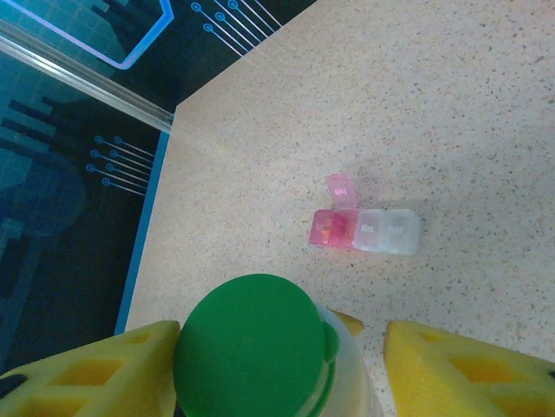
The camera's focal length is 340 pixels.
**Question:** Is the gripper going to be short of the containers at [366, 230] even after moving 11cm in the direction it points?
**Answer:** Yes

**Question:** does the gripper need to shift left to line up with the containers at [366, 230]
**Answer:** No

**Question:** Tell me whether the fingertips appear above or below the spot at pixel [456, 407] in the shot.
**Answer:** Above

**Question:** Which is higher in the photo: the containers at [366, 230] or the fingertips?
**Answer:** The containers at [366, 230]

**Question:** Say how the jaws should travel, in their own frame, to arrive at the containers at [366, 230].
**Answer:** 8.2cm to the right; 8.8cm down; 21.7cm forward

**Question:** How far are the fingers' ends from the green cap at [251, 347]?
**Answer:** 1.7cm

